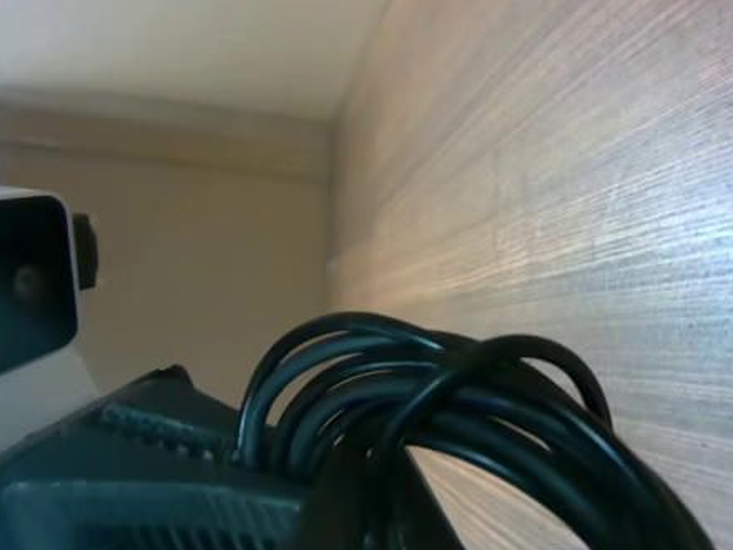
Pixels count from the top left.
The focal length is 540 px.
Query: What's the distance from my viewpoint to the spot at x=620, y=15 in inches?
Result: about 10.7 in
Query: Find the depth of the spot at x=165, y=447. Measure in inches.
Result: about 4.9 in
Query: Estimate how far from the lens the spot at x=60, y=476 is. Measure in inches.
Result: about 4.3 in
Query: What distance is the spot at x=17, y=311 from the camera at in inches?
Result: about 5.1 in
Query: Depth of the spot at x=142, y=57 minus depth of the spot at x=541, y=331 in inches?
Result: about 18.5 in
